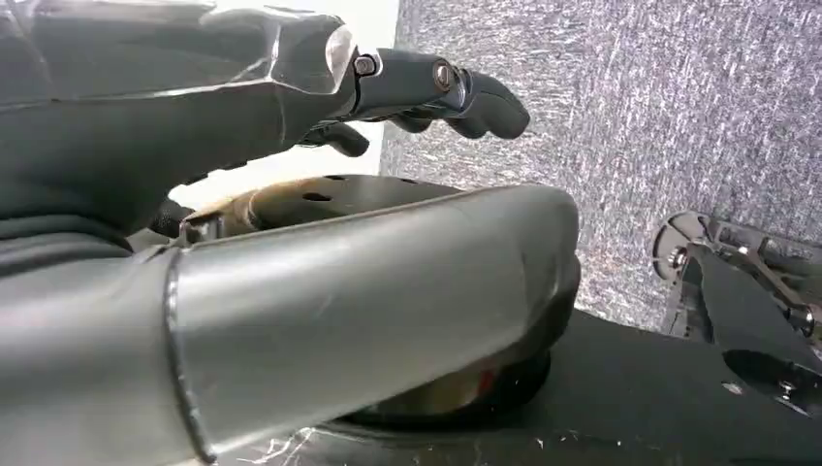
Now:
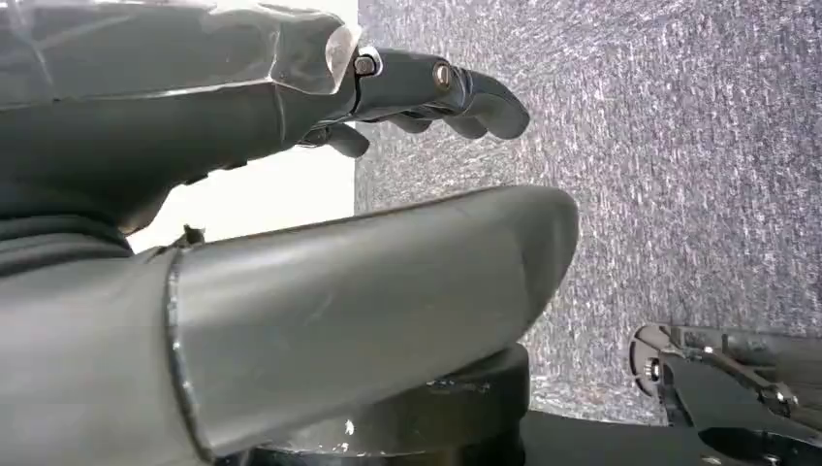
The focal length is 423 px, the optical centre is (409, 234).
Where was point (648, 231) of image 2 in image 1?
[727, 113]
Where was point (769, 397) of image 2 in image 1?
[797, 316]
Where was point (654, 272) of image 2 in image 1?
[715, 159]
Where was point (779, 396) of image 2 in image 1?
[809, 317]
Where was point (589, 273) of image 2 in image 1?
[641, 147]
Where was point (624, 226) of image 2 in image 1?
[700, 101]
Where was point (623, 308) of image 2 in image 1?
[666, 190]
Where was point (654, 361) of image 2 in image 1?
[681, 250]
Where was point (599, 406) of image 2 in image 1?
[608, 277]
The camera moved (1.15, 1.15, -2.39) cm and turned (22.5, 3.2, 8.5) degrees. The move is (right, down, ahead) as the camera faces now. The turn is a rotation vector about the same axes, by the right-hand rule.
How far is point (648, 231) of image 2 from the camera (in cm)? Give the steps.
In image 1: (727, 113)
Lens distortion: small
Without the rotation = (727, 113) rotated by (-22.5, -3.2, -8.5) degrees = (669, 243)
Shift in x = 669 - 648 = 21 px
Pixels from centre = 669 - 409 = 260 px
Depth = (focal length * move right - pixels from centre * move ahead) / shift = (423 * 1.15 - 260 * (-2.39)) / 21 = (486.45 - (-621.4)) / 21 = 1107.85 / 21 = 52.8 cm
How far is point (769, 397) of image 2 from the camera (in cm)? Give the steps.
In image 1: (797, 316)
Lens distortion: small
Without the rotation = (797, 316) rotated by (-22.5, -3.2, -8.5) degrees = (825, 435)
Shift in x = 825 - 769 = 56 px
Pixels from centre = 825 - 409 = 416 px
Depth = (focal length * move right - pixels from centre * move ahead) / shift = (423 * 1.15 - 416 * (-2.39)) / 56 = (486.45 - (-994.24)) / 56 = 1480.69 / 56 = 26.4 cm
